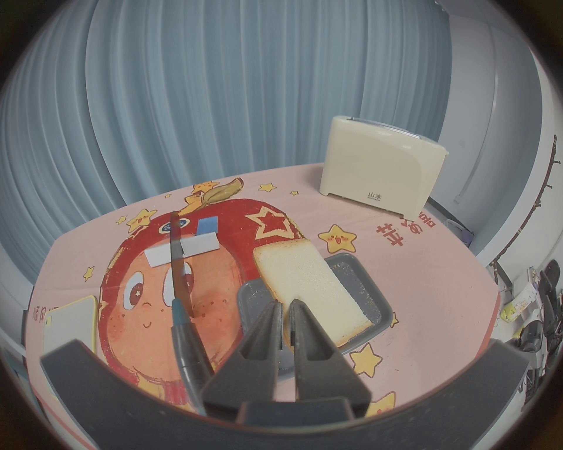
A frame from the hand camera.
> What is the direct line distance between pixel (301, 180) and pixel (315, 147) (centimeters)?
74.5 cm
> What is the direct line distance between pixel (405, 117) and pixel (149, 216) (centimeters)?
180.2 cm
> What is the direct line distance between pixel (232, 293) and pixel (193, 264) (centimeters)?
7.9 cm
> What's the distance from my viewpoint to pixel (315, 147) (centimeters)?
96.8 cm
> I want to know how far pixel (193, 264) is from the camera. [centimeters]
20.0 cm
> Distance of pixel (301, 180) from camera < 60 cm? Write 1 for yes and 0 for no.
1
